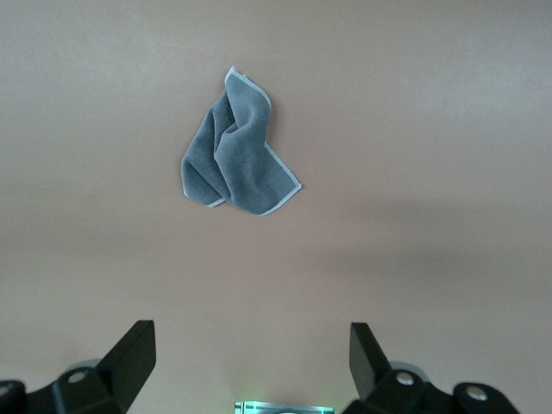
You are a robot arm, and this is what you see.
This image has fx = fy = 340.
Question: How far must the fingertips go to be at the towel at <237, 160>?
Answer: 0.353 metres

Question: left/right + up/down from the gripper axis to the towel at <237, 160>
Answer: 0.045 metres left, 0.091 metres up

